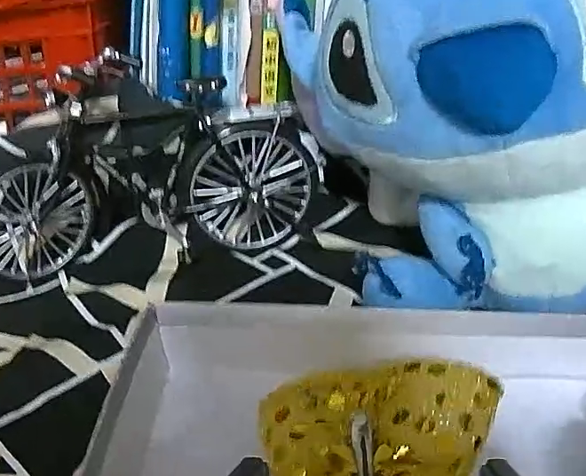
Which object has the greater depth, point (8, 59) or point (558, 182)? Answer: point (8, 59)
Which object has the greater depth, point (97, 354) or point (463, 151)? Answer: point (97, 354)
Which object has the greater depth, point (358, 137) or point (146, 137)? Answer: point (146, 137)
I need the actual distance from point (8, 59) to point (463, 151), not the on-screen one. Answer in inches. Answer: 9.5
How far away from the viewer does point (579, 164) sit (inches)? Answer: 9.2
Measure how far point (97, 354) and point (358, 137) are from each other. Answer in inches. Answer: 5.6
